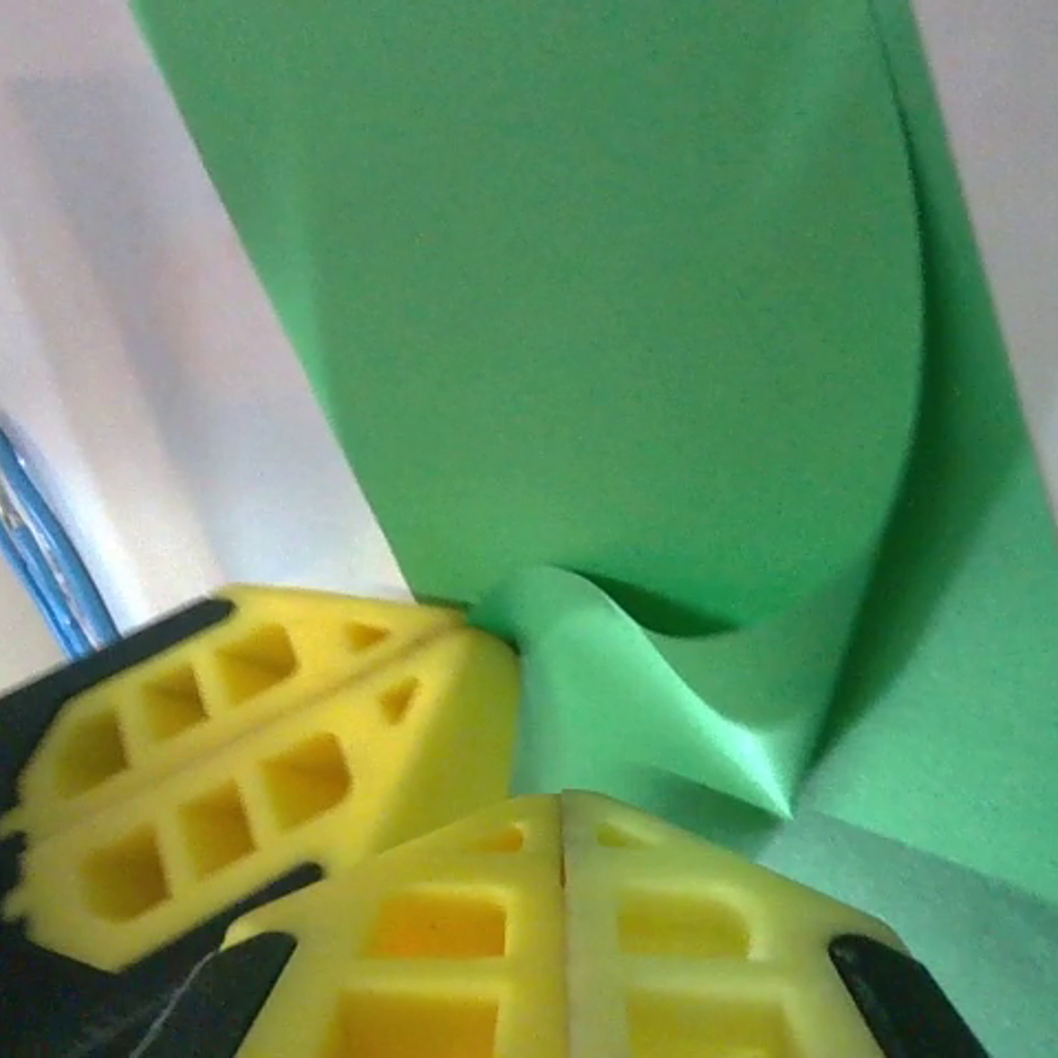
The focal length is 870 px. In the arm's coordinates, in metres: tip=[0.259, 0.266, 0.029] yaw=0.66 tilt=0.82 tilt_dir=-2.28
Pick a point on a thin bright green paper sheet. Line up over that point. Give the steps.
Thin bright green paper sheet: pixel (640, 347)
Spot straight below the gripper: (668, 753)
Error right in the image ≈ -0.008 m
Error up in the image ≈ 0.050 m
Image right, in the arm's axes = (cos(yaw), sin(yaw)) = (cos(0.66), sin(0.66)) = (0.790, 0.613)
Image up, in the arm's axes = (-sin(yaw), cos(yaw)) = (-0.613, 0.790)
Move = error right × image right + error up × image up = -0.008 × (0.790, 0.613) + 0.050 × (-0.613, 0.790) = (-0.037, 0.035) m
Target = tip + move = (0.259, 0.266) + (-0.037, 0.035) = (0.222, 0.301) m
Length of the move = √((-0.037)² + 0.035²) = 0.051 m
Lined up before the move (within 0.02 m)? 0.051 ≥ 0.02, so no
